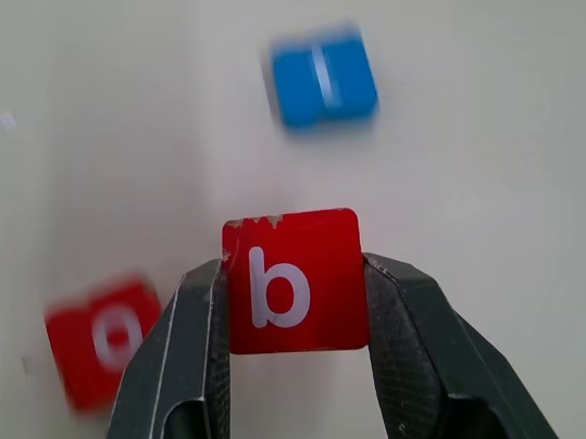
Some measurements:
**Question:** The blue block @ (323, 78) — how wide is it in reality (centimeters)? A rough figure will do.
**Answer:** 3 cm or so.

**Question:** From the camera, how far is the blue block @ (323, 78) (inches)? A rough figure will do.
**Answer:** About 6 in.

